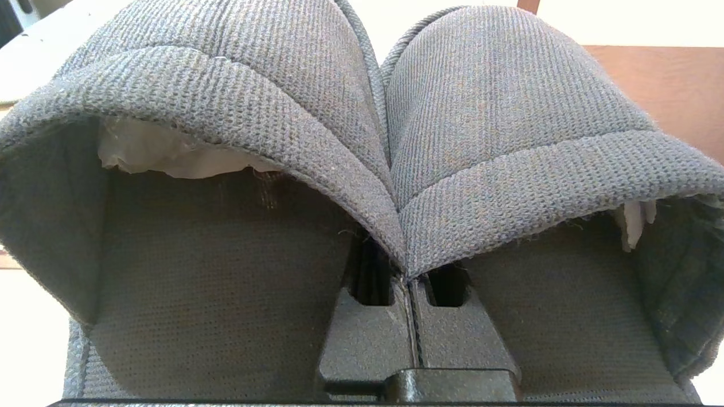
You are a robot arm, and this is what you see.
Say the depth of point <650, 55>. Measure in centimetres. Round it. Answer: 66
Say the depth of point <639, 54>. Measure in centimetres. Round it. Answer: 66
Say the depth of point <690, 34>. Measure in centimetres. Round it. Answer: 63
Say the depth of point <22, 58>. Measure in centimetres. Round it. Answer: 75
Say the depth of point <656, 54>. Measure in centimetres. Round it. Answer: 66
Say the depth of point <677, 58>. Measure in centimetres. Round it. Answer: 66
